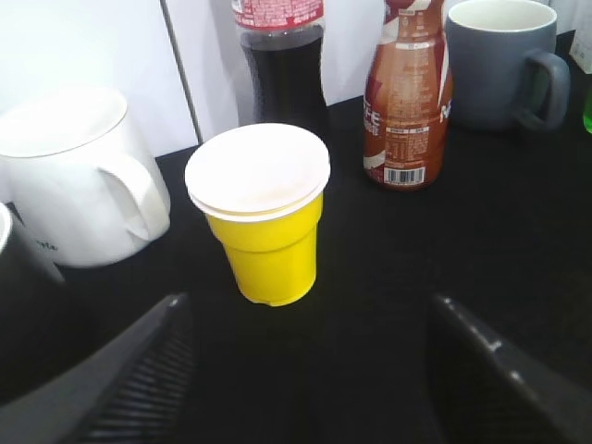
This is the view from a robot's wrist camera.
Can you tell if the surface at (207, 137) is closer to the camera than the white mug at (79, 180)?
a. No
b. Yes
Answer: a
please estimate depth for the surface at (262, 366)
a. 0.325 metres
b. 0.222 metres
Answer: b
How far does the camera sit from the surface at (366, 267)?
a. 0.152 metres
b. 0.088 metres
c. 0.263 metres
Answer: c
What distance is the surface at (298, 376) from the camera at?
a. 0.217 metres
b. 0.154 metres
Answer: a
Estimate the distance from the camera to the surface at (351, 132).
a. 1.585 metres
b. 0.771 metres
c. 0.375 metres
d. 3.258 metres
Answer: c
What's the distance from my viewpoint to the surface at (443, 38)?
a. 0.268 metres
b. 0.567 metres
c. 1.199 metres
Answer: a
